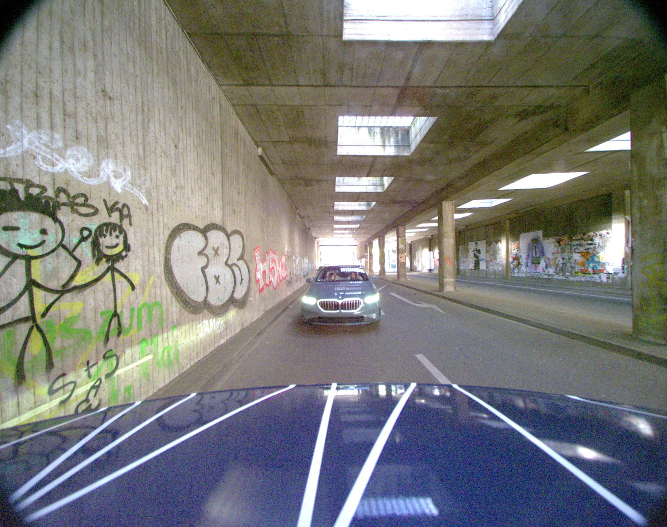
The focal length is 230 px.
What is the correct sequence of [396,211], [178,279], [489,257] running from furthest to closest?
[489,257] > [396,211] > [178,279]

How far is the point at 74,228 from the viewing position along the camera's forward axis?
6.41ft

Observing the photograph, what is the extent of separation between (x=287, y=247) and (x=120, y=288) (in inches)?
350

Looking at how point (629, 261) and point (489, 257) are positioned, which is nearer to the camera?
point (629, 261)

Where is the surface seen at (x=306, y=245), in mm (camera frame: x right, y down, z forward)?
(-2346, -1666, 19080)

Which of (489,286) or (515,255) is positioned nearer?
(489,286)

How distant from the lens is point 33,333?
1671 mm

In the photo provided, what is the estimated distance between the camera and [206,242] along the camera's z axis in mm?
3968

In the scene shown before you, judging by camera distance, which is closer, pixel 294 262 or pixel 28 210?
pixel 28 210

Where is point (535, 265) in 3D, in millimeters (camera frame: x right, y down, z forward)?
(13228, -58, 15407)

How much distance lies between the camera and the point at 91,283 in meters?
2.07

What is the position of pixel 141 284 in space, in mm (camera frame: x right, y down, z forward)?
(-2163, 203, 2625)

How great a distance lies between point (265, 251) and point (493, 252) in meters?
19.6

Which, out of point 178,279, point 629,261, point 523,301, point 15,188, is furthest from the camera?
point 523,301

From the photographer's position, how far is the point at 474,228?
2175cm

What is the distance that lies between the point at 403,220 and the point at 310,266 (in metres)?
10.1

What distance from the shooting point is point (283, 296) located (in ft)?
32.7

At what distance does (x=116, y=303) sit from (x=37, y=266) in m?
0.71

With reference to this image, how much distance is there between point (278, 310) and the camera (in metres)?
8.28

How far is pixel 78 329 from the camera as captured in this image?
6.45 ft

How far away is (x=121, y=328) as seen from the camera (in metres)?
2.36

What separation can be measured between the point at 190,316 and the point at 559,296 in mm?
13697

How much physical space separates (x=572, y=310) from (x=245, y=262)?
391 inches
